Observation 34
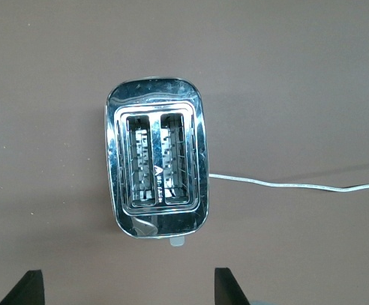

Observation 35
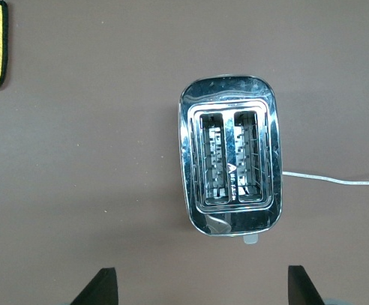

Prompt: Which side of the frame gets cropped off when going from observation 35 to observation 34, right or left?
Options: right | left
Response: left

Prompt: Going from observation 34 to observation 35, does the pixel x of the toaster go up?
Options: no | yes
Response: yes

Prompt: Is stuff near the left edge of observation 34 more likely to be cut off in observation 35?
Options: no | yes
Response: no

